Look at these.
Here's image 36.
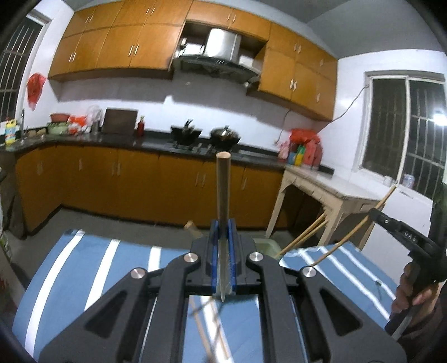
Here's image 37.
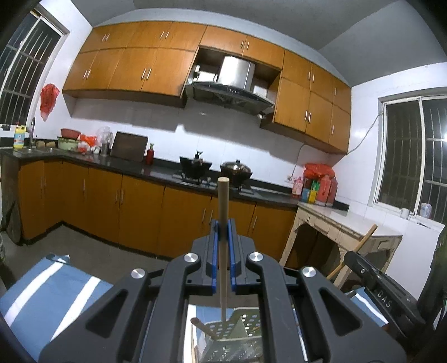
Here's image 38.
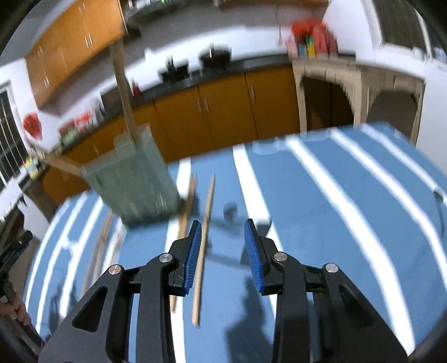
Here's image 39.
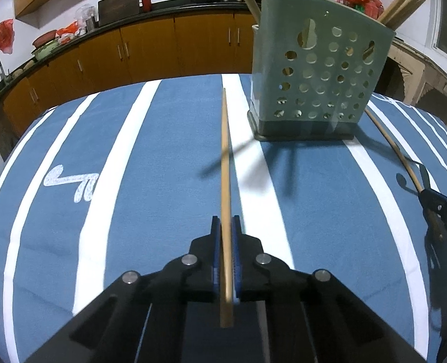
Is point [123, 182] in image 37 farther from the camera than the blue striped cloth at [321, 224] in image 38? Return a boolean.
true

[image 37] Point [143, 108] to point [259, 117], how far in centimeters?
134

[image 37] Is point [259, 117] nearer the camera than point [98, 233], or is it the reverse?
point [98, 233]

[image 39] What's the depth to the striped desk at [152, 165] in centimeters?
17

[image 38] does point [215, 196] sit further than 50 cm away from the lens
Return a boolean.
false

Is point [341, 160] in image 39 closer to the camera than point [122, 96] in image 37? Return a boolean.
true

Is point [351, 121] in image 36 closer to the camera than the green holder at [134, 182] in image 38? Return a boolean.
false

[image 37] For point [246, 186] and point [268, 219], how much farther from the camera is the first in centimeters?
36

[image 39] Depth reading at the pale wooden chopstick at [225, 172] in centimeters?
16

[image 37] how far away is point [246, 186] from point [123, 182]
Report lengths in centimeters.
121

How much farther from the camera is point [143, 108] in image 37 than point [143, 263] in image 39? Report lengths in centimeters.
157

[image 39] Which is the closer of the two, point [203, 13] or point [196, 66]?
point [203, 13]

